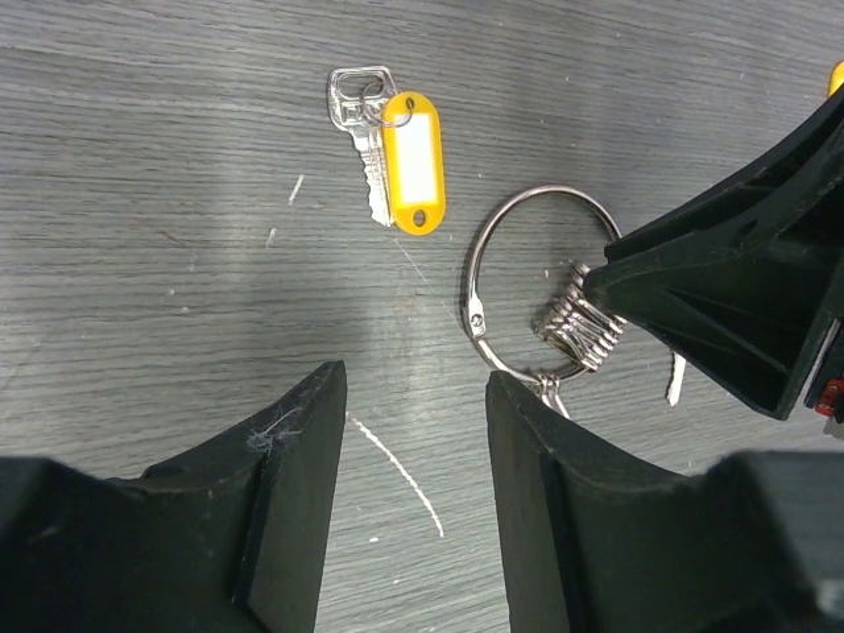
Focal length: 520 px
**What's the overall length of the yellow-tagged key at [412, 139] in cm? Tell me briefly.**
Approximately 4.8 cm.

